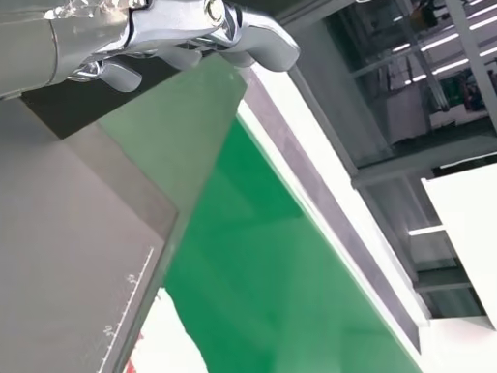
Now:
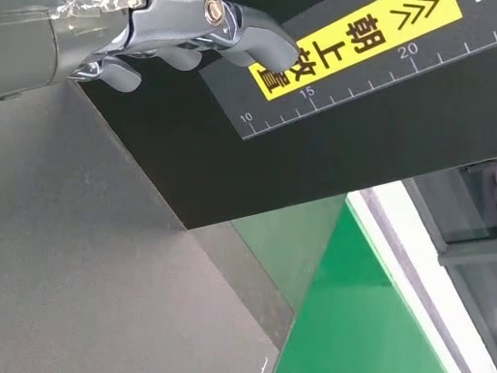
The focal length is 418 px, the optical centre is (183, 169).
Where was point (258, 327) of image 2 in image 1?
[142, 224]
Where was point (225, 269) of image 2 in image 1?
[105, 175]
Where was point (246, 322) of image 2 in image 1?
[129, 219]
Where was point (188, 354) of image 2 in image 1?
[71, 245]
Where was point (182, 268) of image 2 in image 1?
[59, 174]
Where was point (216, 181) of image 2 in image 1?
[71, 86]
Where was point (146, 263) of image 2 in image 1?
[20, 169]
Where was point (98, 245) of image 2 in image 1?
out of view
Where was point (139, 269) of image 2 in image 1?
[14, 174]
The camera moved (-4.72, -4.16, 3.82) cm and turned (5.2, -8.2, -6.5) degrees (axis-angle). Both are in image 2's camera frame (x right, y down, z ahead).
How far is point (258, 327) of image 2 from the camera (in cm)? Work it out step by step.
Match in image 1: (142, 224)
Lens distortion: small
With the camera's turn undone = (142, 224) rotated by (-5.2, 8.2, 6.5) degrees = (194, 261)
Disparity in y = 261 - 327 = -66 px
Pixels from centre = 261 - 169 = 92 px
Depth = (focal length * move down - pixels from centre * move ahead) / disparity = (418 * (-4.16) - 92 * 3.82) / (-66) = (-1738.88 - 351.44) / (-66) = -2090.32 / (-66) = 31.7 cm
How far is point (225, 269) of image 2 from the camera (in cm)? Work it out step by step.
Match in image 1: (105, 175)
Lens distortion: small
With the camera's turn undone = (105, 175) rotated by (-5.2, 8.2, 6.5) degrees = (163, 207)
Disparity in x = 163 - 225 = -62 px
Pixels from centre = 163 - 183 = -20 px
Depth = (focal length * move right - pixels from centre * move ahead) / disparity = (418 * (-4.72) - (-20) * 3.82) / (-62) = (-1972.96 - (-76.4)) / (-62) = -1896.56 / (-62) = 30.6 cm
